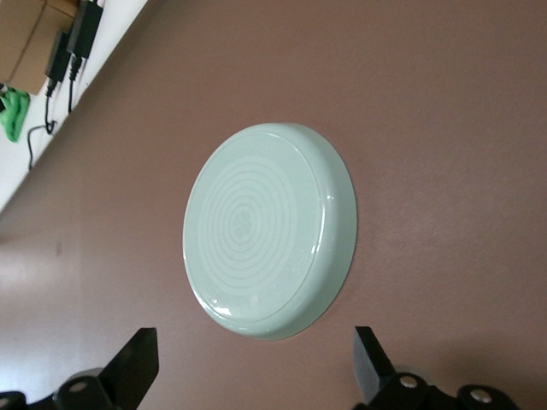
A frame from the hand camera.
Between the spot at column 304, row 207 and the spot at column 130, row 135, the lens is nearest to the spot at column 304, row 207.
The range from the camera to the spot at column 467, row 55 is 19.5cm.
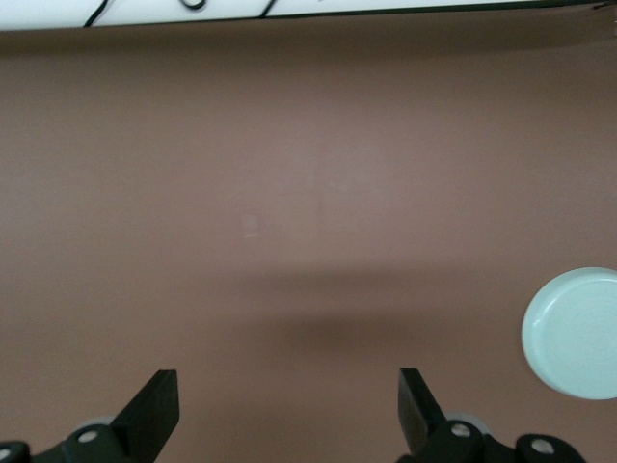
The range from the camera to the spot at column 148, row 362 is 54.2cm.
